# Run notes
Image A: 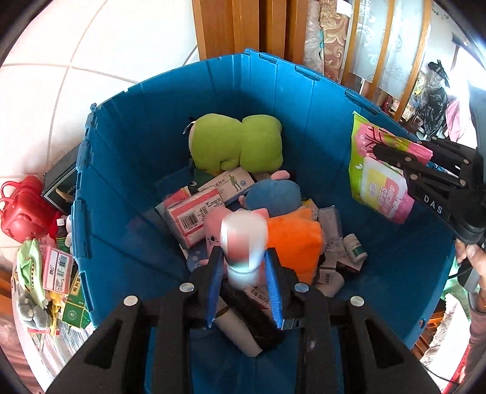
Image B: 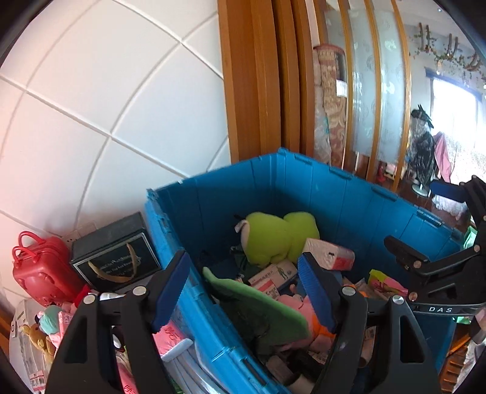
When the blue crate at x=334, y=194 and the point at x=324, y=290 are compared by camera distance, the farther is the blue crate at x=334, y=194.
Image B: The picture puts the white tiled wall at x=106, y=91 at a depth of 38.6 centimeters.
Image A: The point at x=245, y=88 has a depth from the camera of 39.4 centimeters.
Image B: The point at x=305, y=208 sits 49.2 centimeters from the camera.
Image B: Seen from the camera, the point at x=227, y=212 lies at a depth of 49.8 centimeters.
